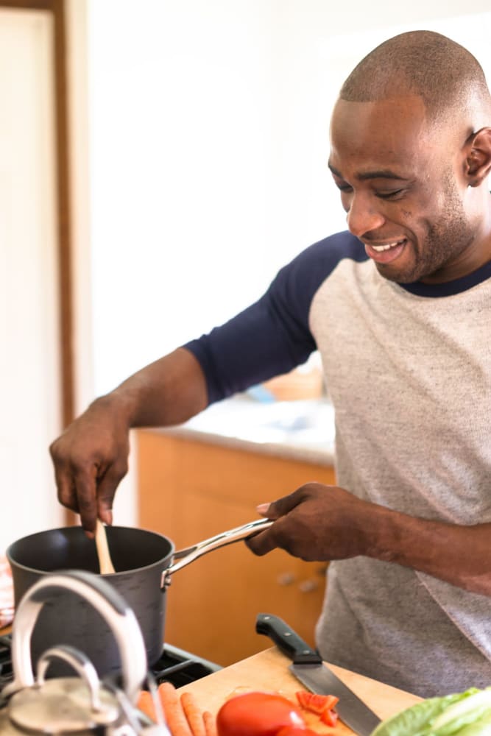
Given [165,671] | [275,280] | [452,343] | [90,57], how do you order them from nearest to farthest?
[165,671] → [452,343] → [275,280] → [90,57]

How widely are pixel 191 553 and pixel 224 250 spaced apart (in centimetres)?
204

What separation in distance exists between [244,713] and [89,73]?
7.05ft

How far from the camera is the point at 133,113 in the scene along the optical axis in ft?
8.67

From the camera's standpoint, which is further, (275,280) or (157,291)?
(157,291)

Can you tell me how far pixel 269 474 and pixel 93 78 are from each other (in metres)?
1.23

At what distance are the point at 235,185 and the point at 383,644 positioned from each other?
1944 millimetres

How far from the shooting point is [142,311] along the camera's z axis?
275 cm

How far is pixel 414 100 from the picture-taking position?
3.44 ft

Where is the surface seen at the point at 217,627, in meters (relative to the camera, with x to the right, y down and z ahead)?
(-0.07, 0.69, 2.42)

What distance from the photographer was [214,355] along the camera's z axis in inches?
56.8

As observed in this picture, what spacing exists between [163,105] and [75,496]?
1.80 m

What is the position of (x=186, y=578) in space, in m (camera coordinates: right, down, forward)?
(-0.16, 0.58, 2.48)

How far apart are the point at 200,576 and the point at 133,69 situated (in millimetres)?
1444

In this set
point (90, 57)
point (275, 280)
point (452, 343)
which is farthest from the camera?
point (90, 57)

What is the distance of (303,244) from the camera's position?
2982 mm

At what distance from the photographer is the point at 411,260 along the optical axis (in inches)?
44.1

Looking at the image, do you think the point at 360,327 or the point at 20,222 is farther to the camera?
the point at 20,222

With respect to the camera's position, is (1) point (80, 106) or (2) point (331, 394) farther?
(1) point (80, 106)

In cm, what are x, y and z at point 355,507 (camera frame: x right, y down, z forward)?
(12, 16, 103)

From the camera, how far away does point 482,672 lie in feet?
3.82

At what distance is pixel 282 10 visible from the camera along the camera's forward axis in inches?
113

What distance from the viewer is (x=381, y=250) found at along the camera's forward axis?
111 cm
